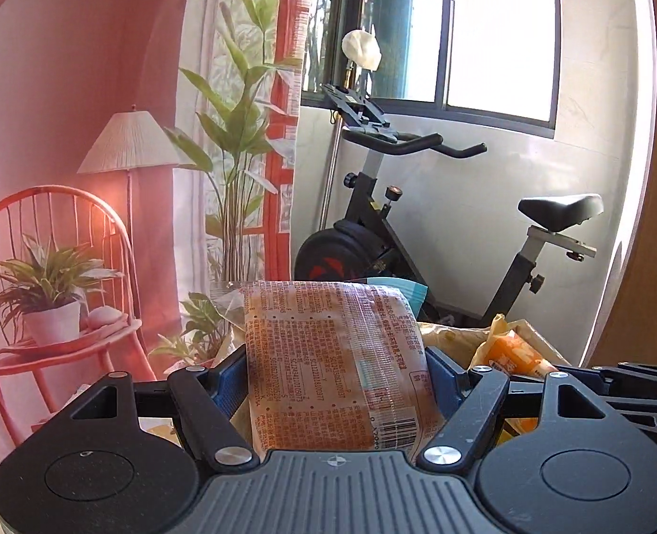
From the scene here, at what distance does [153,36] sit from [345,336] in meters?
0.755

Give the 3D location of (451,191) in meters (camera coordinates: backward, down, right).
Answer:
(-1.245, -0.280, 0.456)

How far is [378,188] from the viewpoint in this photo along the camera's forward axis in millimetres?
1429

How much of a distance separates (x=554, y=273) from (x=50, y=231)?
4.567 ft

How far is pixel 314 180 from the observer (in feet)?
4.995

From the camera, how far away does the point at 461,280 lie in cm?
129.3

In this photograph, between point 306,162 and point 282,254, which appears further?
point 306,162

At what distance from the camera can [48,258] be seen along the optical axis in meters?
0.545

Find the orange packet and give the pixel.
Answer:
[509,350]

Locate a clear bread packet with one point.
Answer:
(335,364)

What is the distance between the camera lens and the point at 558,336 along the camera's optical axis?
1042 millimetres

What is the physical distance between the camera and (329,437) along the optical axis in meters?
0.108

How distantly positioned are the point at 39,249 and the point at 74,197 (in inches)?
4.97

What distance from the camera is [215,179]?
32.02 inches

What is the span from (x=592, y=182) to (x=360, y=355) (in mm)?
1146

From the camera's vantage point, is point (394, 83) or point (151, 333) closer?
point (151, 333)

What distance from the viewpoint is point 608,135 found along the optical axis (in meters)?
0.795

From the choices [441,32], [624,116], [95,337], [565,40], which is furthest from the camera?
[441,32]

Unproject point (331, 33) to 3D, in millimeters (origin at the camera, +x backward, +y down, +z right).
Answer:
(-1459, -1131, 6)
